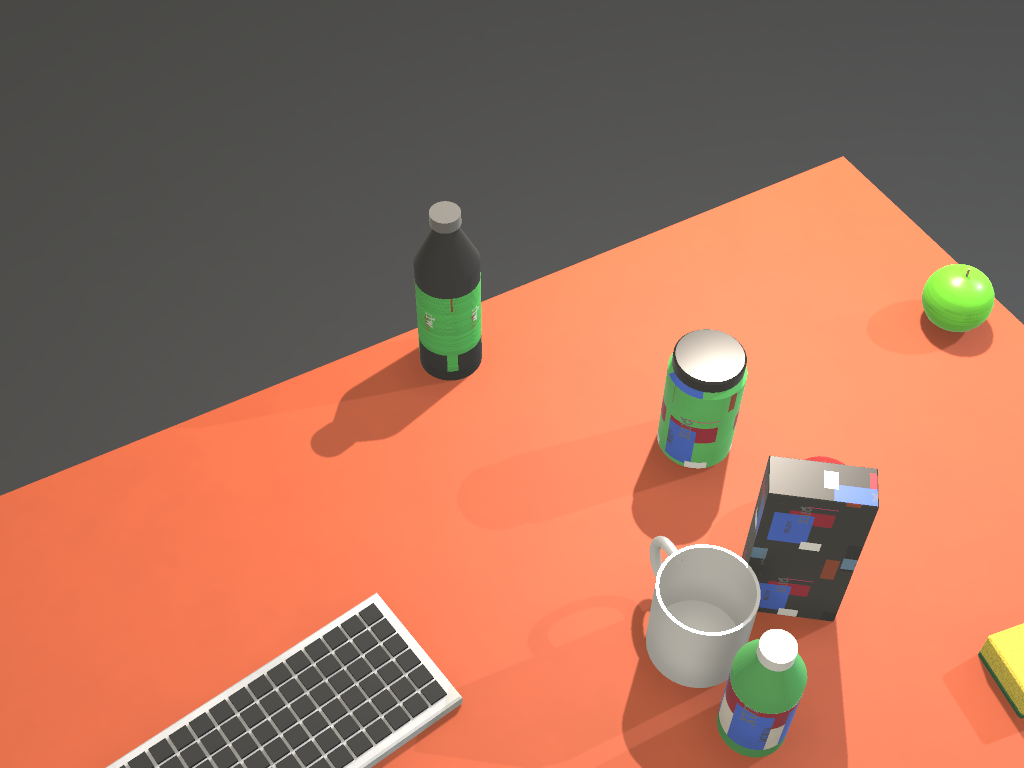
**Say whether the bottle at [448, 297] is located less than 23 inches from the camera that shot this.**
no

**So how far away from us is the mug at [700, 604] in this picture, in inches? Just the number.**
47.2

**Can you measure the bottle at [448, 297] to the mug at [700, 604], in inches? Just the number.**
14.7

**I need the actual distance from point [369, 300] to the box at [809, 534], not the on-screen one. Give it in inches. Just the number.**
54.5

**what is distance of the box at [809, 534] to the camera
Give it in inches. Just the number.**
43.0

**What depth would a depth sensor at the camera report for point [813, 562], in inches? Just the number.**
44.3

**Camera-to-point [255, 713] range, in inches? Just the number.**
43.9

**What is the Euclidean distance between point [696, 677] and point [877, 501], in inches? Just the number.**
8.8

